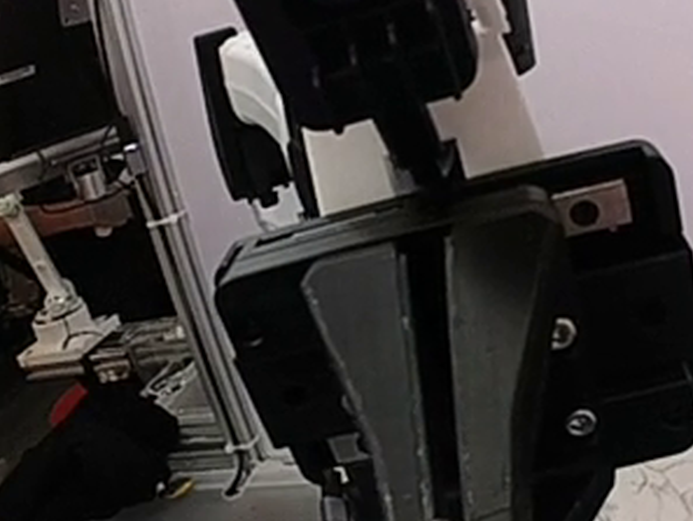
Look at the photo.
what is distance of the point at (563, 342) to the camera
14.3 centimeters

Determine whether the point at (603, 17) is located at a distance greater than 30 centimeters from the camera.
yes

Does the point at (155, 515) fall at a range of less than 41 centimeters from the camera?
no

